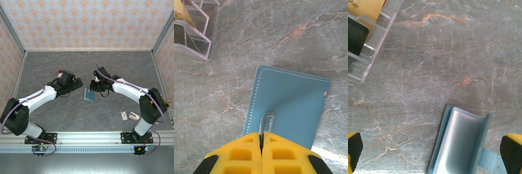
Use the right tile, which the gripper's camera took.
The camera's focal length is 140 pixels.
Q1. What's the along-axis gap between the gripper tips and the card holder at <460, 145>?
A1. Something like 0.089 meters.

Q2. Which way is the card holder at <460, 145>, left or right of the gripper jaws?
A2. Right, no doubt.

